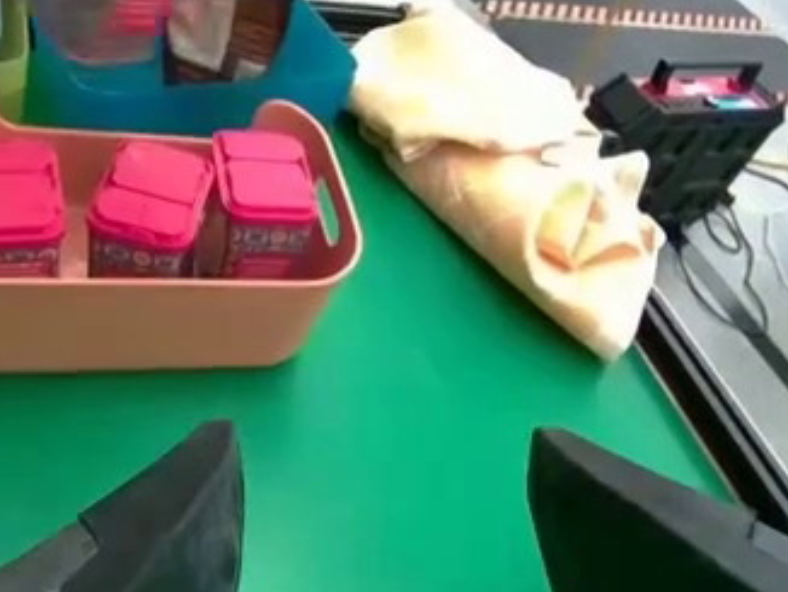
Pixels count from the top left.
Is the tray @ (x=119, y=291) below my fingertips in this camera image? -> no
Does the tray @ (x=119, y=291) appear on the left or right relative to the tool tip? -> left
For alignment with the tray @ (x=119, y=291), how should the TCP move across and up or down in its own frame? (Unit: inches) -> 3.9 in to the left; 1.9 in down
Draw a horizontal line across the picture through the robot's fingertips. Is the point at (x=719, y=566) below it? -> yes
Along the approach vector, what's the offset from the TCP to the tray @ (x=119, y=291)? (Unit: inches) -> ~8.7 in
